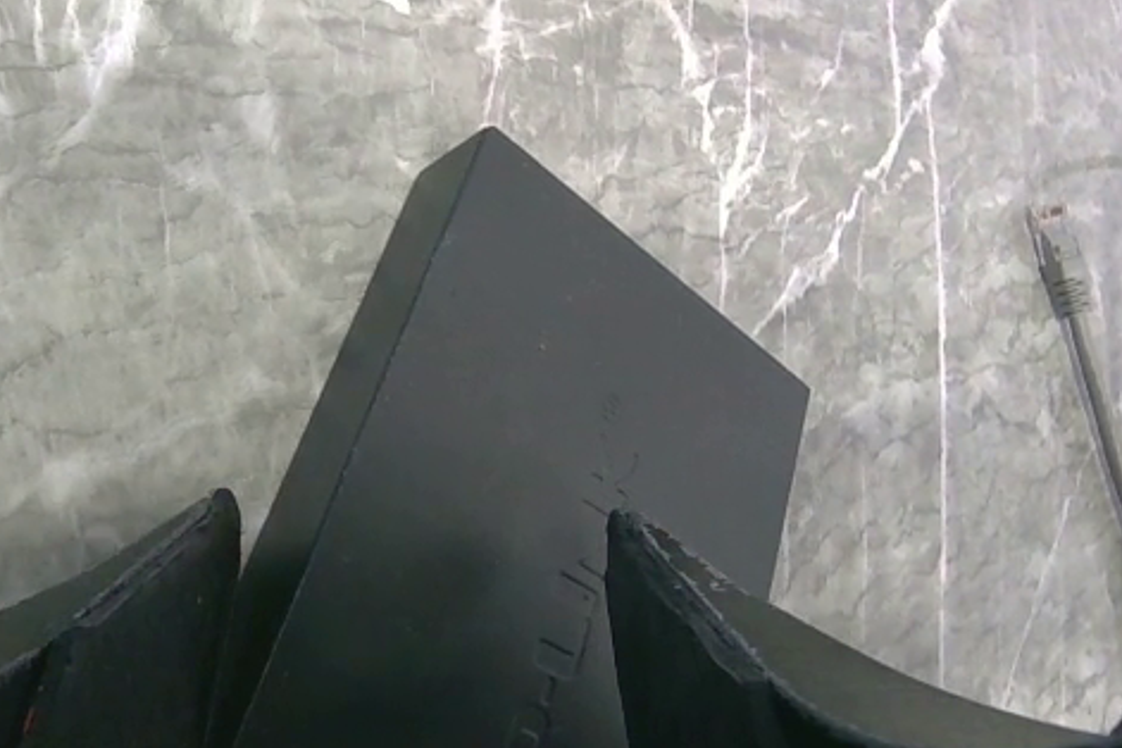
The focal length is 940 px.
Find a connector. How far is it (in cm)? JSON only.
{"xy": [1063, 267], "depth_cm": 34.5}
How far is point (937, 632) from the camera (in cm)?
27.2
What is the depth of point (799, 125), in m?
0.274
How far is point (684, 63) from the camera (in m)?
0.248
